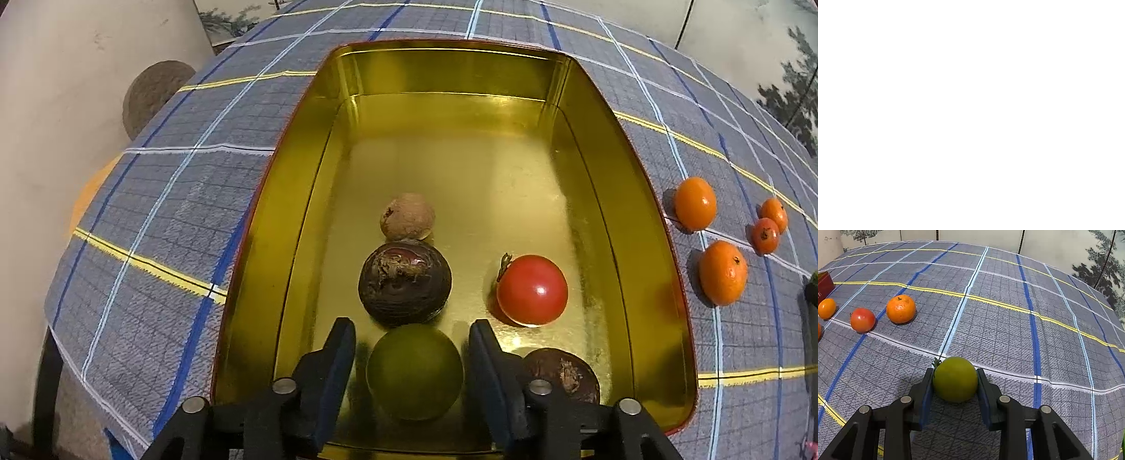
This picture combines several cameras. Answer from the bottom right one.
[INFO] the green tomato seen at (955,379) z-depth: 9.6 centimetres.
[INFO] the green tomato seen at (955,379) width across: 3.4 centimetres.
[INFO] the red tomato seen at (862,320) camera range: 14.5 centimetres.
